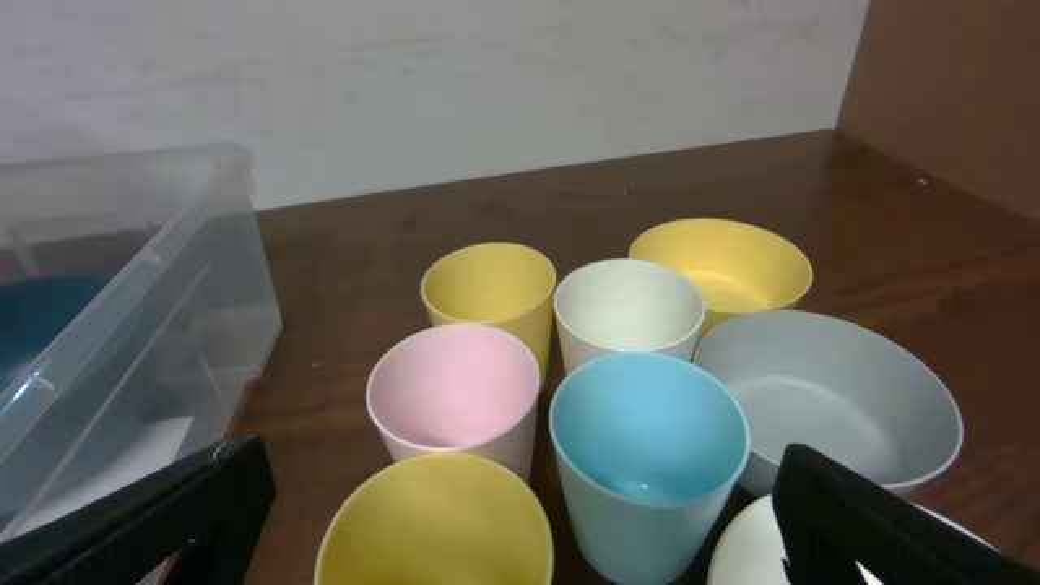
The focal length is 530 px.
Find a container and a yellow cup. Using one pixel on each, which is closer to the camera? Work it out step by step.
Container: pixel (135, 346), depth ≈ 23.6 cm
Yellow cup: pixel (442, 522), depth ≈ 21.1 cm
Comparison: 21.1 < 23.6
Closer to the camera: yellow cup
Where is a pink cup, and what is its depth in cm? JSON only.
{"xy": [457, 379], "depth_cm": 27.5}
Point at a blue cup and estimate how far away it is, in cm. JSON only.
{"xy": [647, 423], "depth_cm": 25.1}
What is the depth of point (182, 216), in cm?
26.9
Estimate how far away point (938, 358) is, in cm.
33.9
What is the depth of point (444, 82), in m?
0.553
